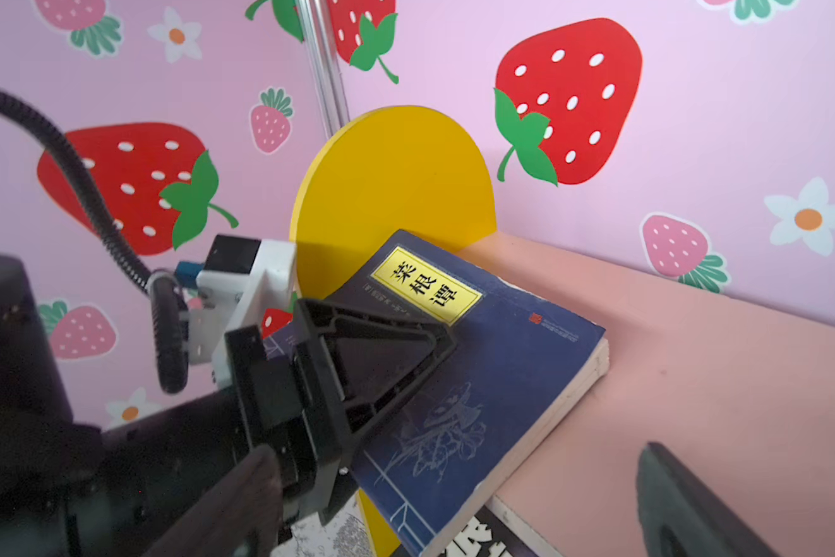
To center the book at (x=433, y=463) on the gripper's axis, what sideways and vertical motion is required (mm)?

Move the gripper 9mm to the left and 78mm down.

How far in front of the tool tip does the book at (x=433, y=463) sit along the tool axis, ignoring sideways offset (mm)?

Around 59mm to go.

